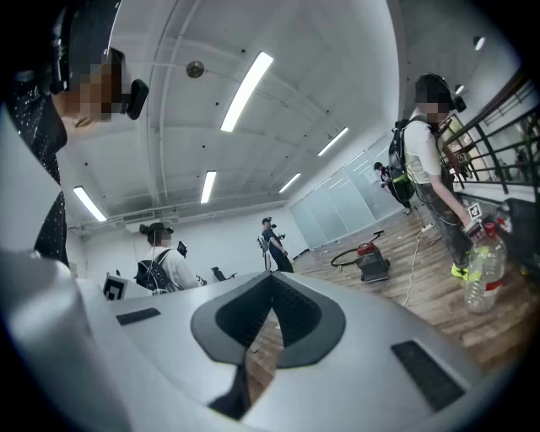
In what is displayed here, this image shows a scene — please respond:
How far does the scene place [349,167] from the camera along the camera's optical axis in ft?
13.90

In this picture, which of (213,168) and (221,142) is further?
(213,168)

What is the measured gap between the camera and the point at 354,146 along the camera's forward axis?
12.782 ft

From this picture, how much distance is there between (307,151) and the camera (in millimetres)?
4774

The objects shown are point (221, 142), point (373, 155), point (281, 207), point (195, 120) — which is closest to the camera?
point (195, 120)

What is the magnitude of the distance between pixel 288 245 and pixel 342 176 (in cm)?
381.2

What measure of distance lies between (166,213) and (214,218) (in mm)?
1744

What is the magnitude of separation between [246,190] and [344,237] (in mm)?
4777

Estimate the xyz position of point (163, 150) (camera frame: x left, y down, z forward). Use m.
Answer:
(2.473, -1.441, 2.228)

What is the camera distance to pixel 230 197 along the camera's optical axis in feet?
13.76

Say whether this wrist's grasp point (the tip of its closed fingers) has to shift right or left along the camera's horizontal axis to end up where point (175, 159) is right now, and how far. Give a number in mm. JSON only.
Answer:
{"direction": "left", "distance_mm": 2395}

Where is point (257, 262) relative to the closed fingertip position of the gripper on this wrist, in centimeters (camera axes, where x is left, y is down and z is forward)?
(51.5, 187.8, 465.9)

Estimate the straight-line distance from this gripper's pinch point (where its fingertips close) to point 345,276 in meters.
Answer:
2.41

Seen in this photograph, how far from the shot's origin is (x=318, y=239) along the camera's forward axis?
230.43 inches

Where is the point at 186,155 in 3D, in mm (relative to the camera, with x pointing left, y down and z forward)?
(2145, -1457, 2707)

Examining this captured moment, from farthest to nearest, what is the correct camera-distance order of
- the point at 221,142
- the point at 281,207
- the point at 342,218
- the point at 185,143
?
the point at 281,207
the point at 342,218
the point at 221,142
the point at 185,143

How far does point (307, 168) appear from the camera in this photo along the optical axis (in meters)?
5.54

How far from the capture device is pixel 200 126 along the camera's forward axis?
223.8cm

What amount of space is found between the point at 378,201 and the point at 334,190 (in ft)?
5.71

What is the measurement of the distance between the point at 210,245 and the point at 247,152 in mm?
3359

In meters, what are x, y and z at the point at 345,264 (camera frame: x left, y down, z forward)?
(-1.539, 1.060, 2.319)

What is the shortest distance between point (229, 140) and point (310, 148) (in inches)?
126.82

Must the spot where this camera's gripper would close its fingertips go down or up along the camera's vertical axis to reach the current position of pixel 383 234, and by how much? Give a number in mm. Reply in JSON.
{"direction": "down", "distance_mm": 476}

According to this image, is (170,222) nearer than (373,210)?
Yes

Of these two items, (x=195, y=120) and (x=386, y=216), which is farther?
(x=386, y=216)

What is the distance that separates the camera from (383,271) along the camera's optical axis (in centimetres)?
118.2

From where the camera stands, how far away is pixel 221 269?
3.97m
